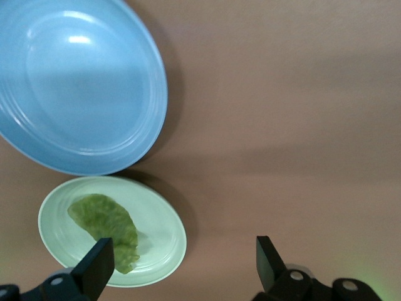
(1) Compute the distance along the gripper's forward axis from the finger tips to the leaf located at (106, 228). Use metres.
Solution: Something like 0.153 metres.
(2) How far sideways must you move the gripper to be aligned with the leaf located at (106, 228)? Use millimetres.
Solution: 116 millimetres left, approximately.
